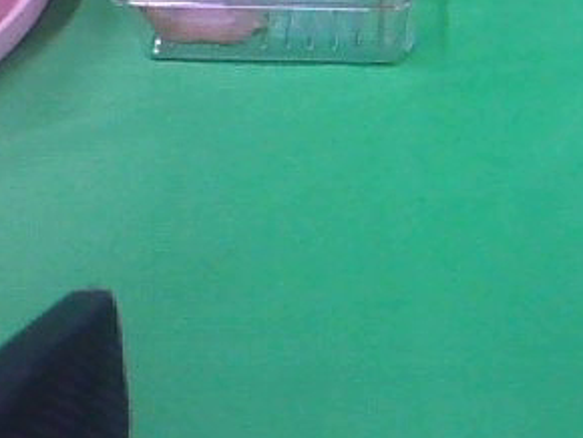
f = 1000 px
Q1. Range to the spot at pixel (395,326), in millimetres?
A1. Depth: 392 mm.

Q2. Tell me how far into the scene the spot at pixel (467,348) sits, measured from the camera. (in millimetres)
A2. Around 384 mm.

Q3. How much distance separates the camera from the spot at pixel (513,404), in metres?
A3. It's roughly 0.371 m from the lens.

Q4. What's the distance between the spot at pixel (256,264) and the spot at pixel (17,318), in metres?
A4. Somewhere around 0.092 m.

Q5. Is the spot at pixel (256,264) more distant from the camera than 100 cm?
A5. No.

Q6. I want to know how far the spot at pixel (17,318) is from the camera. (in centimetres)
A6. 41.1 cm.

